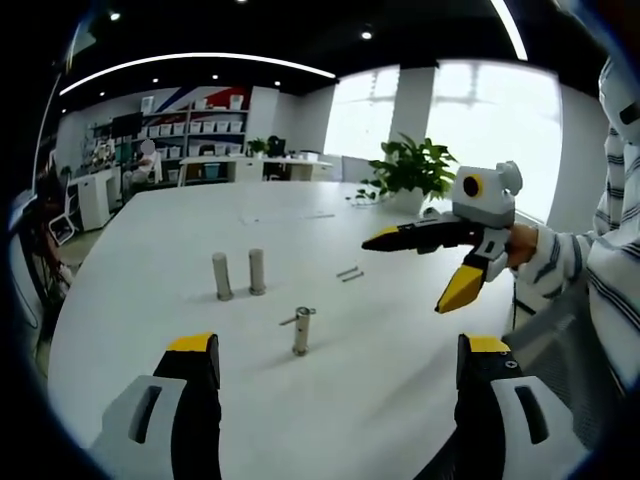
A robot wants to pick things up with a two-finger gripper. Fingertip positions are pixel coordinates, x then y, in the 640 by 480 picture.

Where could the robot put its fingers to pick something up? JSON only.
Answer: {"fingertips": [[207, 277], [235, 274]]}

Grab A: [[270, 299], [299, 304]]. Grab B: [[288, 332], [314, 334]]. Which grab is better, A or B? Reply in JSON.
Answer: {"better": "B", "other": "misses"}

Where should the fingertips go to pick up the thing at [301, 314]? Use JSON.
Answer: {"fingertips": [[284, 328], [318, 334]]}

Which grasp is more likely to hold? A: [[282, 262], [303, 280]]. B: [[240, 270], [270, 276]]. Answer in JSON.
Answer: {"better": "B", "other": "misses"}

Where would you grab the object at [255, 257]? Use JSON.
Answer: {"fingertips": [[248, 261], [265, 281]]}

